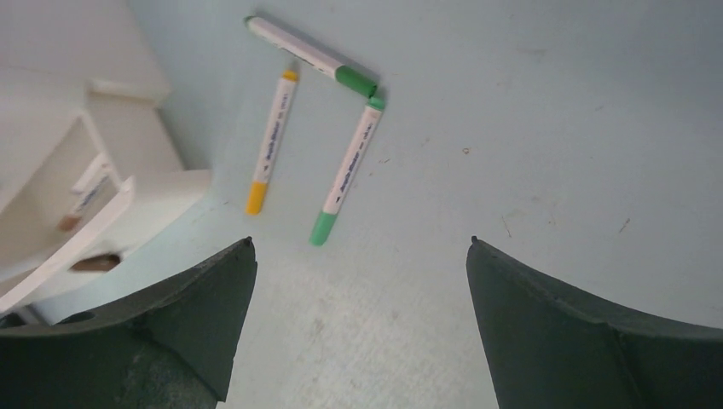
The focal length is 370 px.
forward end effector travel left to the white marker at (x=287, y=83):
0.170 m
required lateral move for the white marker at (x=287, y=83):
left
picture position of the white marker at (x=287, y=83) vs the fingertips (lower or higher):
higher
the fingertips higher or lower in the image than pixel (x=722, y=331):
higher
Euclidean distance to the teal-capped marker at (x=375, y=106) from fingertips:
0.141 m
